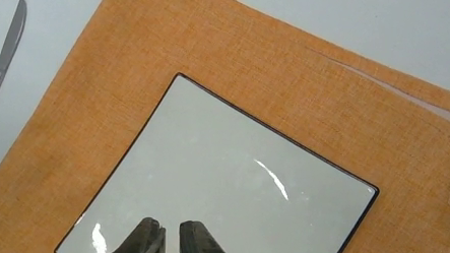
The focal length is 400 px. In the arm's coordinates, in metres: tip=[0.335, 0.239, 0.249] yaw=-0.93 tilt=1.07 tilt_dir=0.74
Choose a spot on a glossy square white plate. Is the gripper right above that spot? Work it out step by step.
Glossy square white plate: at (279, 208)
Where the gripper would land: (218, 242)
Error right in the image ≈ 0.056 m
Error up in the image ≈ 0.030 m
Image right, in the arm's axes = (cos(yaw), sin(yaw)) = (cos(-0.93), sin(-0.93)) = (0.598, -0.802)
Image up, in the arm's axes = (-sin(yaw), cos(yaw)) = (0.802, 0.598)
Move = error right * image right + error up * image up = 0.056 * (0.598, -0.802) + 0.030 * (0.802, 0.598) = (0.058, -0.027) m
Goal = tip + move = (0.335, 0.239) + (0.058, -0.027) = (0.393, 0.212) m
Distance to move = sqrt(0.058^2 + (-0.027)^2) = 0.064 m
Lined up (within 0.02 m)? 0.064 >= 0.02, so no
